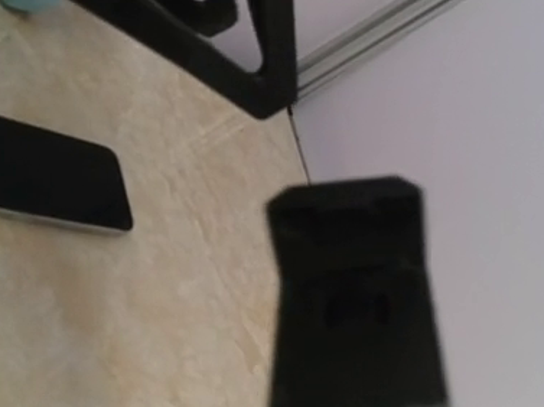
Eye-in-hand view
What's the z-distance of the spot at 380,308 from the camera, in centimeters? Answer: That's 12.2 centimeters.
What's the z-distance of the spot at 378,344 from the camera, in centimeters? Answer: That's 11.5 centimeters.
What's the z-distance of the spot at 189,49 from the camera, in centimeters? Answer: That's 19.8 centimeters.
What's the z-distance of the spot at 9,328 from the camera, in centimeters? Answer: That's 39.9 centimeters.
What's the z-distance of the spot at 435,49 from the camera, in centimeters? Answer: That's 82.7 centimeters.
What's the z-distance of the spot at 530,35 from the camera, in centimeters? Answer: That's 76.2 centimeters.
